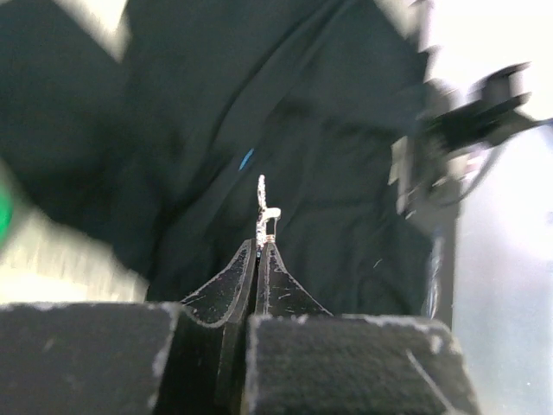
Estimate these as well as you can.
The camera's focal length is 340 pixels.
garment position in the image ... (328, 130)
